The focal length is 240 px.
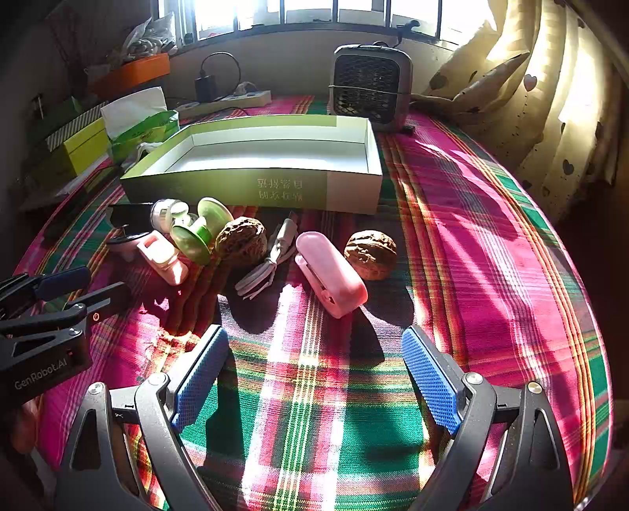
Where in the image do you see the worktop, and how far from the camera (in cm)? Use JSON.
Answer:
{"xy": [491, 244], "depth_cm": 16.1}

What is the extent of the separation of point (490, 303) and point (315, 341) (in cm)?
11.6

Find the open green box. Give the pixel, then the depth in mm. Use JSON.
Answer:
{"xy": [252, 185], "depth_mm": 169}

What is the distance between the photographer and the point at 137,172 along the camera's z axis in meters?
0.194

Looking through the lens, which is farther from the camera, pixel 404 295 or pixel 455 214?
pixel 455 214

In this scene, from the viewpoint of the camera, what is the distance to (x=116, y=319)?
0.120m

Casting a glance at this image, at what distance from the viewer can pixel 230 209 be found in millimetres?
188

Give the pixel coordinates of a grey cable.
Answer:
[267, 267]

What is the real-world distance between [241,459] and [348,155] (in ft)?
0.898

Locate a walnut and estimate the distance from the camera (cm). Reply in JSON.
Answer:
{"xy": [370, 254], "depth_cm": 12.8}

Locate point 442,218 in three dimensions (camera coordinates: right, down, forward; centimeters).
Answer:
(10.9, -3.8, 18.0)

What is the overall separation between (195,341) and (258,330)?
0.036m

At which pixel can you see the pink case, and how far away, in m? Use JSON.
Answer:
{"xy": [332, 271], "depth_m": 0.118}

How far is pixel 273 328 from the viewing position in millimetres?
122

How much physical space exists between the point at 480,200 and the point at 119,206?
34.8 cm

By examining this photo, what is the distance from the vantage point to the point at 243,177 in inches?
6.46

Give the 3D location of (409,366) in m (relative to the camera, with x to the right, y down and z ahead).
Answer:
(0.045, 0.048, 0.100)

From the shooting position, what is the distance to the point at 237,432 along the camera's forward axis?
0.086 metres

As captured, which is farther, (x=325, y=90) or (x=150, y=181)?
(x=325, y=90)

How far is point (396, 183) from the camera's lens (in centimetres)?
21.1

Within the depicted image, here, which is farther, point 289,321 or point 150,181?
point 150,181

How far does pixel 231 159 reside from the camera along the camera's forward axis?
0.245 metres
